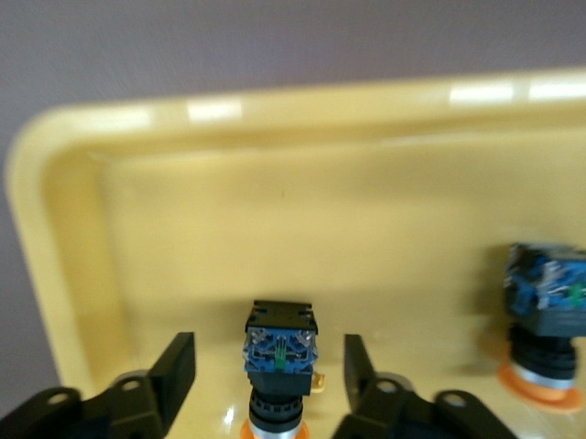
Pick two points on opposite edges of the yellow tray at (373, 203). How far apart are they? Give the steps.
Actual size: about 24.1 cm
Edges: (27, 254), (505, 254)
Apparent size = 505 - 27 = 478 px
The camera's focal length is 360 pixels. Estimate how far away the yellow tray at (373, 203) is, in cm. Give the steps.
Distance = focal length * actual size / apparent size = 360 * 24.1 / 478 = 18.2 cm
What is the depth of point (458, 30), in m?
0.166
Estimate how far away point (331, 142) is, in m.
0.177
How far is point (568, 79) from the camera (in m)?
0.151
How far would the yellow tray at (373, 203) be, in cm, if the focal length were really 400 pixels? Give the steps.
Distance = focal length * actual size / apparent size = 400 * 24.1 / 478 = 20.2 cm
